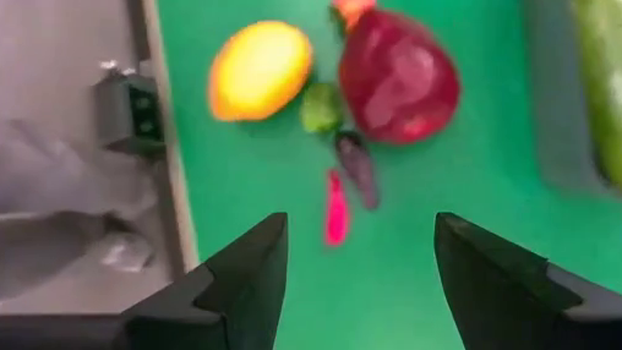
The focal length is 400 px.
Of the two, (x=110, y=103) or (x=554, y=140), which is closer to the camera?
(x=554, y=140)

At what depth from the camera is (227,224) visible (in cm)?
30.9

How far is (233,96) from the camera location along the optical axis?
0.856 ft

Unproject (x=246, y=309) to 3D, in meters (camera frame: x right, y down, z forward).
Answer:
(-0.011, 0.023, 0.070)

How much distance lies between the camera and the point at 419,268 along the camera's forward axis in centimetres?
28.0

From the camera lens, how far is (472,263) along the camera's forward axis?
84 mm

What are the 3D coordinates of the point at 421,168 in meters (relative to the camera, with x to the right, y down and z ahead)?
(0.080, -0.005, 0.285)

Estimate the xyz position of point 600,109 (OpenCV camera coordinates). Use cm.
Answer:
(17.7, -4.0, 23.2)

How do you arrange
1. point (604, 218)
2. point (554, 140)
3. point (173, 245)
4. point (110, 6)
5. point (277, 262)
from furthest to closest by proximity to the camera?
1. point (110, 6)
2. point (173, 245)
3. point (604, 218)
4. point (554, 140)
5. point (277, 262)

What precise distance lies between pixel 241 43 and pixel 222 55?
0.016 m

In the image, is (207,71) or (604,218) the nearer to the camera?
(604,218)

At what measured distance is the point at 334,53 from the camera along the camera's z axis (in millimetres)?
304

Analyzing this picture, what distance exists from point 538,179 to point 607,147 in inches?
1.88

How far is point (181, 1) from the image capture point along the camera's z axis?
1.097 feet

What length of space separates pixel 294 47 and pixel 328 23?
60mm

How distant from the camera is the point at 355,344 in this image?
285 mm

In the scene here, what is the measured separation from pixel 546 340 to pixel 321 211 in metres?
0.237

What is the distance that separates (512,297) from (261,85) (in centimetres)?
21.5

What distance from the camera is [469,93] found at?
0.283 meters

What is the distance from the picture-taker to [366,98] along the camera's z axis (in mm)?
232

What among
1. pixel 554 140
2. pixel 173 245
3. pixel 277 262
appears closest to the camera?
pixel 277 262

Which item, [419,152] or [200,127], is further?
[200,127]

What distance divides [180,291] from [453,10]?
29.5 cm
